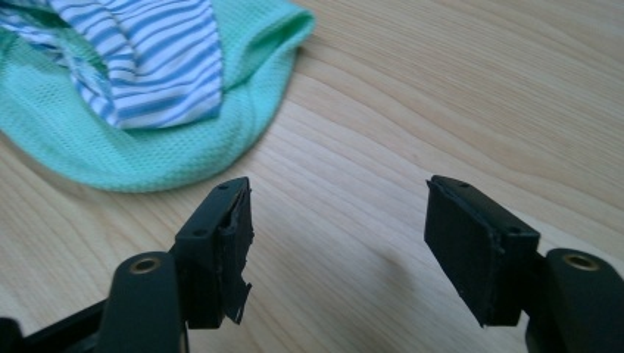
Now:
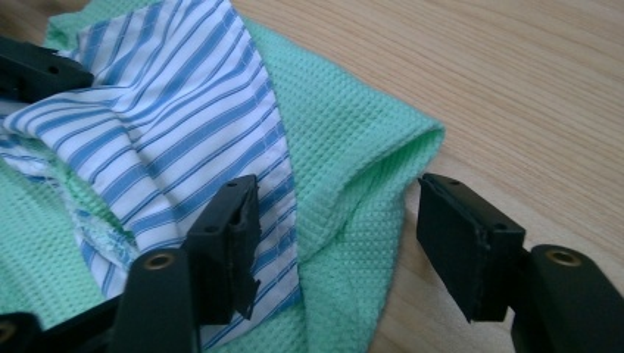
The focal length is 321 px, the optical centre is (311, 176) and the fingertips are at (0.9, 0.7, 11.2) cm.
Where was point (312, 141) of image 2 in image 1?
[232, 25]
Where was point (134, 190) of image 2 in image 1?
[111, 39]
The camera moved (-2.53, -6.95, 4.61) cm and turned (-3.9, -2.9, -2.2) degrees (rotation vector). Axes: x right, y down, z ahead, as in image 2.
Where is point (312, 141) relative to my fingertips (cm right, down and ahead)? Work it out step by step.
Same point in image 1: (232, 25)
Lens distortion: small
Without the rotation = (232, 25) rotated by (3.9, 2.9, 2.2) degrees = (253, -4)
Shift in y = -4 - 141 = -145 px
Pixels from centre = -4 - 176 = -180 px
Depth = (focal length * move down - pixels from centre * move ahead) / shift = (321 * (-6.95) - (-180) * 4.61) / (-145) = (-2230.95 - (-829.8)) / (-145) = -1401.15 / (-145) = 9.7 cm
Right of the camera = (x - centre x) * depth / focal length = (312 - 311) * 9.7 / 321 = 0.0 cm
Down from the camera = (y - centre y) * depth / focal length = (141 - 176) * 9.7 / 321 = -1.1 cm
From the fingertips = (right, down, depth) - fingertips = (0.0, -1.1, 9.7) - (0.9, 0.7, 11.2) = (-0.9, -1.8, -1.5) cm
Is that point where the fingertips would close? no
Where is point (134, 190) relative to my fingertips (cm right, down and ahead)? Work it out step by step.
Same point in image 1: (111, 39)
Lens distortion: small
Without the rotation = (111, 39) rotated by (3.9, 2.9, 2.2) degrees = (133, 10)
Shift in y = 10 - 190 = -180 px
Pixels from centre = 10 - 176 = -166 px
Depth = (focal length * move down - pixels from centre * move ahead) / shift = (321 * (-6.95) - (-166) * 4.61) / (-180) = (-2230.95 - (-765.26)) / (-180) = -1465.69 / (-180) = 8.1 cm
Right of the camera = (x - centre x) * depth / focal length = (134 - 311) * 8.1 / 321 = -4.5 cm
Down from the camera = (y - centre y) * depth / focal length = (190 - 176) * 8.1 / 321 = 0.4 cm
From the fingertips = (right, down, depth) - fingertips = (-4.5, 0.4, 8.1) - (0.9, 0.7, 11.2) = (-5.4, -0.3, -3.1) cm
Is that point where the fingertips would close? no
